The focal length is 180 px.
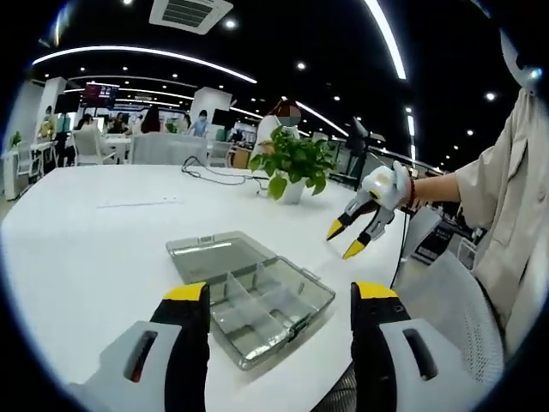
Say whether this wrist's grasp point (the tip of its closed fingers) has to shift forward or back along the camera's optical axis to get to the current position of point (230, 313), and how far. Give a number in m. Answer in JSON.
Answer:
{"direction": "forward", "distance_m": 0.088}

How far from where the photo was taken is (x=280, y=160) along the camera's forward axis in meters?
0.69

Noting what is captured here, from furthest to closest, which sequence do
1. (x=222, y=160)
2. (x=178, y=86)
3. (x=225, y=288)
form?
(x=178, y=86), (x=222, y=160), (x=225, y=288)

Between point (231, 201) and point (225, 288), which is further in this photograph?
point (231, 201)

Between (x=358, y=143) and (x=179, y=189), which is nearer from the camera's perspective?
(x=179, y=189)

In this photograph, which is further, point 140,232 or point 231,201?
point 231,201

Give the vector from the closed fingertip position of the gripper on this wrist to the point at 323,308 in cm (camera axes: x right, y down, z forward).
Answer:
(5.5, 7.5, 8.7)

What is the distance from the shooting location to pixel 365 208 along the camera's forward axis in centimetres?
33.1

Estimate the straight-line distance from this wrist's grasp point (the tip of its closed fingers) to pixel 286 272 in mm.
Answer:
172

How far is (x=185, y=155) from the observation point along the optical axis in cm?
103.6

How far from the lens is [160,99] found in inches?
172.21

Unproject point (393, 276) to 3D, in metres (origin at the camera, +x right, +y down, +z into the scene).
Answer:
(0.295, 0.185, 0.374)

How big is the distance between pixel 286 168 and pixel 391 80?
11.982 ft

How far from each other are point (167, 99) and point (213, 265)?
263.58 inches

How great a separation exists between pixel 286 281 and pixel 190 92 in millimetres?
6401

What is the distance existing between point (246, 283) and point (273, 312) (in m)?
0.06

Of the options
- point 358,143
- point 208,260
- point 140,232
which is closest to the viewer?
point 208,260

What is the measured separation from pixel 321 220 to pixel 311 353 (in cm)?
53.0

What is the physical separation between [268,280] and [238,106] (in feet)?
20.49

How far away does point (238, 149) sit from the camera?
13.862 feet

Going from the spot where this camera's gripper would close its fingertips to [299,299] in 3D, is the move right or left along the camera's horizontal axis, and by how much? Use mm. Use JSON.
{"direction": "right", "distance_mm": 22}

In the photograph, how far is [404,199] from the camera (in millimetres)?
283

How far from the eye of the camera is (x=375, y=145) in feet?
16.34

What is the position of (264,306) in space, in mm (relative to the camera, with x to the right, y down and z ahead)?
(-21, 147, 232)

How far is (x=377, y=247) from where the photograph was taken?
534 millimetres

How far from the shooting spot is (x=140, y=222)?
1.071 ft

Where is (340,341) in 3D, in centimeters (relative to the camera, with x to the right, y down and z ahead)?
(8.5, 19.0, 19.0)
